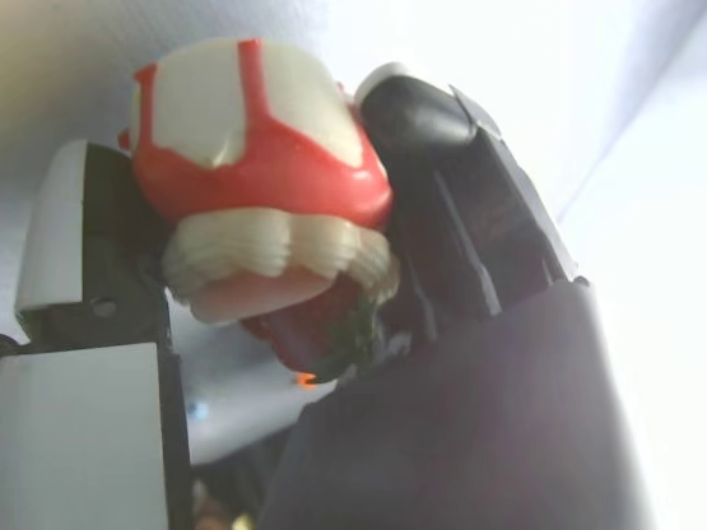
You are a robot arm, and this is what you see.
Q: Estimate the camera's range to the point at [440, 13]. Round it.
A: 6in
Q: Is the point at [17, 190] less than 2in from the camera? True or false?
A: false
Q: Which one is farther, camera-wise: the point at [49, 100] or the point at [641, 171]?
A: the point at [641, 171]
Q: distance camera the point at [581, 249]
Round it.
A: 15in
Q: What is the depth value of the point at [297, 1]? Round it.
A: 5in
